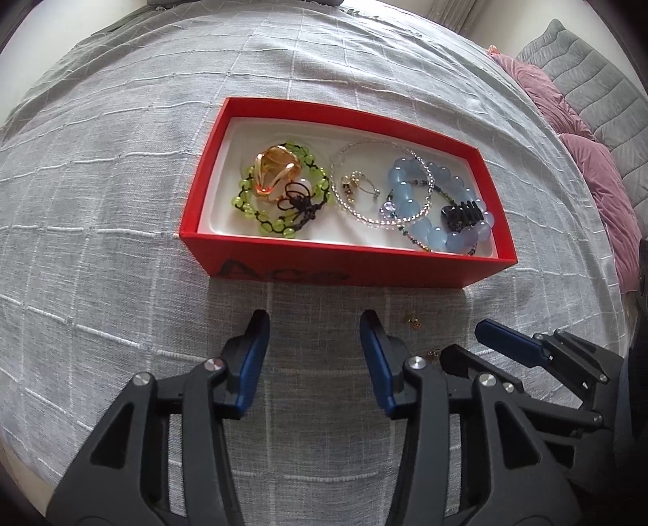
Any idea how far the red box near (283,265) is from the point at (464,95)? 17.6 inches.
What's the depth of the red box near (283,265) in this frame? 4.5 inches.
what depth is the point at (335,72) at 9.1 inches.
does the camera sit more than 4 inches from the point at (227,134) Yes.
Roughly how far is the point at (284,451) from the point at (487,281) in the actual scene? 7.6 inches.
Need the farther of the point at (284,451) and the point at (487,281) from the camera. The point at (487,281).
